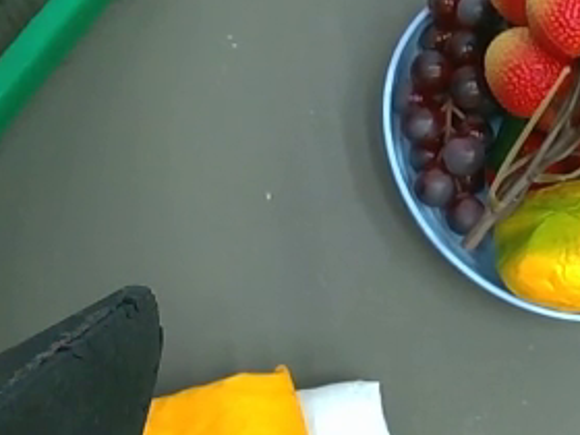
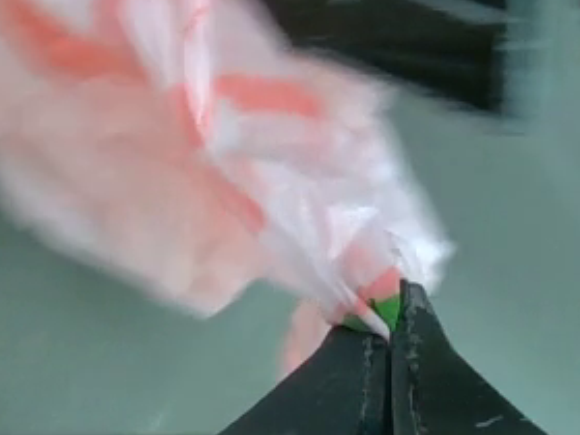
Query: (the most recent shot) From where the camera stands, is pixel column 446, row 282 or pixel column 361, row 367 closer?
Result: pixel column 361, row 367
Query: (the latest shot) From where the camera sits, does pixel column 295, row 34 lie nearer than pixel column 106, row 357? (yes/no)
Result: yes
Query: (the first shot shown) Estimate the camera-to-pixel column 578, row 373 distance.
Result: about 15.8 inches
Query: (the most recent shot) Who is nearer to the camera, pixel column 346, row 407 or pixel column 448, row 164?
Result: pixel column 346, row 407
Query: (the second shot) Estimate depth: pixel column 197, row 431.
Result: about 11.7 inches
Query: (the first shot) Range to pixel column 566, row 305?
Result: about 14.3 inches
